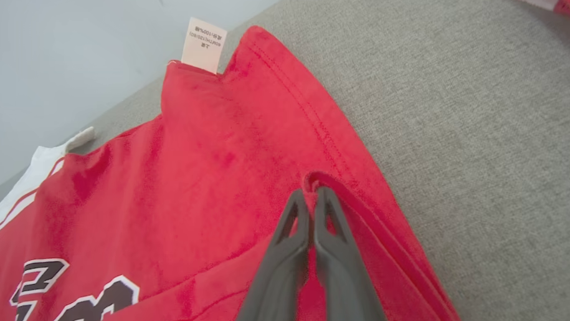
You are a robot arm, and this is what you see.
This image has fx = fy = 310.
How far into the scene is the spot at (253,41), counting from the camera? 209 mm.
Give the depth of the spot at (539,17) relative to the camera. 133 mm.
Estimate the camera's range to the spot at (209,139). 180 mm.
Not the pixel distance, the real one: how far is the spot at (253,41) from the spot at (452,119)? 141 mm.
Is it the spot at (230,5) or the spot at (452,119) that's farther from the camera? The spot at (230,5).
